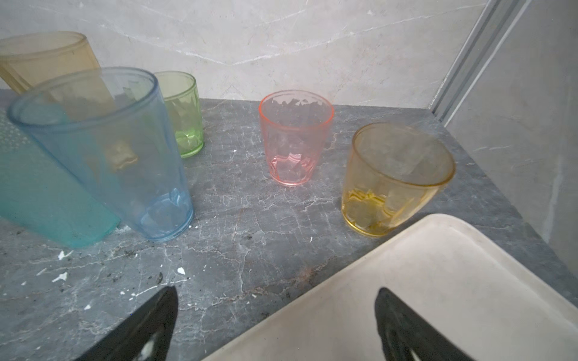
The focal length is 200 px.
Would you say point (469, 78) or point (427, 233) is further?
point (469, 78)

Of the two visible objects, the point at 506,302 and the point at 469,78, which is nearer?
the point at 506,302

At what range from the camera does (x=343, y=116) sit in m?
0.393

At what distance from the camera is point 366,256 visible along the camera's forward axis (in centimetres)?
20.2

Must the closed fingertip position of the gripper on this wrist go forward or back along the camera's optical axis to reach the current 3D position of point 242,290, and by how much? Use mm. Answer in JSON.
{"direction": "forward", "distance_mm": 92}

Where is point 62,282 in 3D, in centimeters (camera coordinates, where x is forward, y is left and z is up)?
(18.8, 19.9, -8.9)

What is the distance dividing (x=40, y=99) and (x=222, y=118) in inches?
10.03

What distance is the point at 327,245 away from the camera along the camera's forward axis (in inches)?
8.52

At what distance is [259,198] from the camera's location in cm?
25.7

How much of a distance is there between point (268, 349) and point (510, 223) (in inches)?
12.00

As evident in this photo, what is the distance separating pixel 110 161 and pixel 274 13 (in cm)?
35.7

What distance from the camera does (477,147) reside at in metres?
0.369

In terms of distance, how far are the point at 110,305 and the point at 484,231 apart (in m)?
0.393

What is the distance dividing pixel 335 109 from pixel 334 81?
2.21 inches

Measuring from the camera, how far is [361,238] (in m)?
0.222

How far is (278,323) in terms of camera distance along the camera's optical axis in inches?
6.66

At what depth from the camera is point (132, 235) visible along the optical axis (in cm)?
22.2

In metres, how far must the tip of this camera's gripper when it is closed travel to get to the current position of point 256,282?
0.106

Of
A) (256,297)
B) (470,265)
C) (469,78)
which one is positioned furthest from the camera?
(469,78)

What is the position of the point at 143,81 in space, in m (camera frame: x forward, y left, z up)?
(0.158, 0.103, 0.073)

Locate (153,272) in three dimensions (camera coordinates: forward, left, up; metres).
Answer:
(0.196, 0.119, -0.083)

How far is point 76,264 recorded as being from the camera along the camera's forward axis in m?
0.200

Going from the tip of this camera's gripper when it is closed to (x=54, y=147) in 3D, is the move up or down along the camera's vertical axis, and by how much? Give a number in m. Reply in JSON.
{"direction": "up", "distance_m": 0.069}

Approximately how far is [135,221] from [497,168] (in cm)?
51.8

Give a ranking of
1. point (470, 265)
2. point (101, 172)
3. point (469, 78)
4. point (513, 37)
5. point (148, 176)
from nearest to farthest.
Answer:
point (101, 172)
point (148, 176)
point (470, 265)
point (513, 37)
point (469, 78)

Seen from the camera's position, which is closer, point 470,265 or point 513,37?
point 470,265

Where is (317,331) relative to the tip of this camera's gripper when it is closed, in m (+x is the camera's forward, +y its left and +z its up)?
(0.072, -0.036, -0.066)
